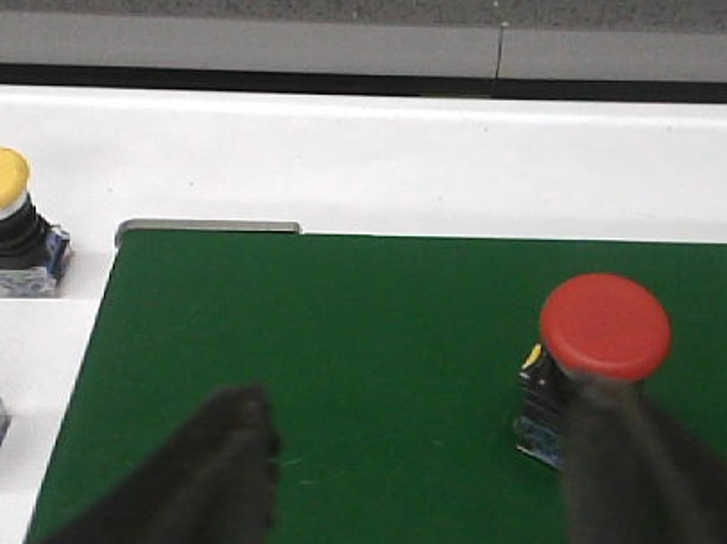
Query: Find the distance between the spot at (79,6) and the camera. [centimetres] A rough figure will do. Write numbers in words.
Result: Fifty centimetres
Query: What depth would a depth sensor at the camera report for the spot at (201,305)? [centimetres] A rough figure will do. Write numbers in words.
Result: Thirty-six centimetres
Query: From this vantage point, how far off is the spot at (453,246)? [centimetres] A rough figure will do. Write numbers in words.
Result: Thirty-seven centimetres
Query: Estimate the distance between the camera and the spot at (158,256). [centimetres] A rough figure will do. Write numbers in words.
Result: Thirty-eight centimetres
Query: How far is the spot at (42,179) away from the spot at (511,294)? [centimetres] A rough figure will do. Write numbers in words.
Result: Twenty-eight centimetres
